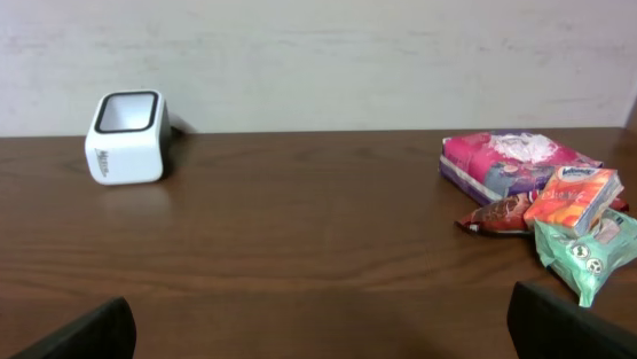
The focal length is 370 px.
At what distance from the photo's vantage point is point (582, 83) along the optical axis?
60.2 cm

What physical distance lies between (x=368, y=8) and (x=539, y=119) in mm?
346

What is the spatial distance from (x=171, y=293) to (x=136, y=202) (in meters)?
0.165

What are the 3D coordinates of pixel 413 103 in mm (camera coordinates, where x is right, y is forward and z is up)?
(153, 605, 122)

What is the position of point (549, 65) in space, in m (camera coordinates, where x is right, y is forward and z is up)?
(0.360, 0.585, 0.177)

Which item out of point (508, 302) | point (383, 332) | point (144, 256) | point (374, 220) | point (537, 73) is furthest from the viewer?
point (537, 73)

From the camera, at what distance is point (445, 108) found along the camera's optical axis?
2.009 ft

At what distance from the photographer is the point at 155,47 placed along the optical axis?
54.5cm

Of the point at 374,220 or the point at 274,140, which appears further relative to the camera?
the point at 274,140

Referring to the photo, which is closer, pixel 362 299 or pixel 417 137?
pixel 362 299

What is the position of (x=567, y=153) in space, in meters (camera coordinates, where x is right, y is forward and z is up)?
(0.283, 0.425, 0.030)

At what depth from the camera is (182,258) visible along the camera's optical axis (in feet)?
1.163

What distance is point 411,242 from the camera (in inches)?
14.84

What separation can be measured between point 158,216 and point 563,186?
0.421m

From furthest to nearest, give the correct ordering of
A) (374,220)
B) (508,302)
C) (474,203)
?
(474,203) → (374,220) → (508,302)

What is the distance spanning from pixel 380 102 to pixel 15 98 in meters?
0.576

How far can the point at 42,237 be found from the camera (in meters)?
0.378

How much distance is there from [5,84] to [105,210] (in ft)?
1.076

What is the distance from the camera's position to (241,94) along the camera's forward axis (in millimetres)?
585

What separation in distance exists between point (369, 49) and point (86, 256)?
454 mm

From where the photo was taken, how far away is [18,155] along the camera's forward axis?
21.37 inches

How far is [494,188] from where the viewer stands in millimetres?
400

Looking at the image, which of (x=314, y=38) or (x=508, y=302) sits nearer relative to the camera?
(x=508, y=302)
